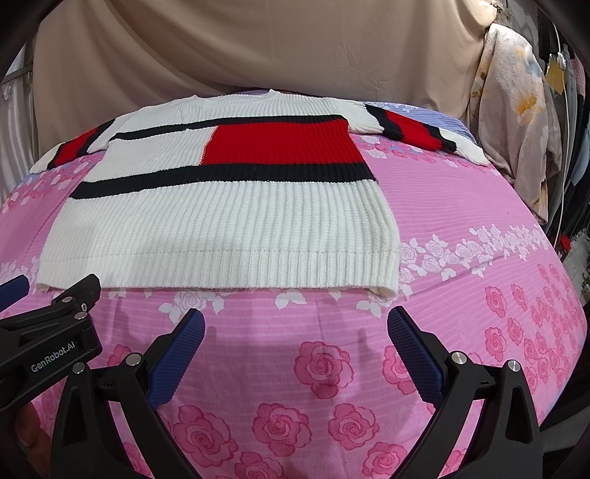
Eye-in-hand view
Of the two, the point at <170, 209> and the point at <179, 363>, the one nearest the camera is the point at <179, 363>.
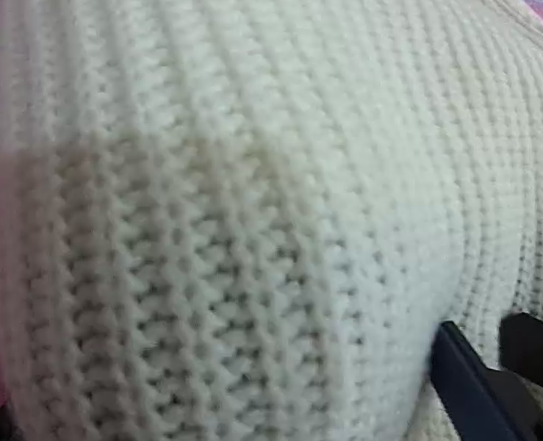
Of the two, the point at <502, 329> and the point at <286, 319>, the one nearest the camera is the point at <286, 319>.
